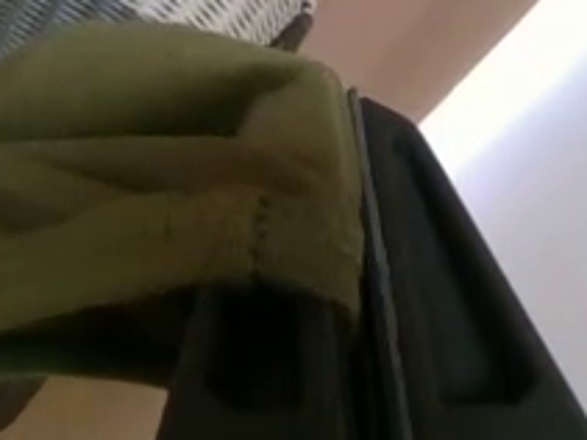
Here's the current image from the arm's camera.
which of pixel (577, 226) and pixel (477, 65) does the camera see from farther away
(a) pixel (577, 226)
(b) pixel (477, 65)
b
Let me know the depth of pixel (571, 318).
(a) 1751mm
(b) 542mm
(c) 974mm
c
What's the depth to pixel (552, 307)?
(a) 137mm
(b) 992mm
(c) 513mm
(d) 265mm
b
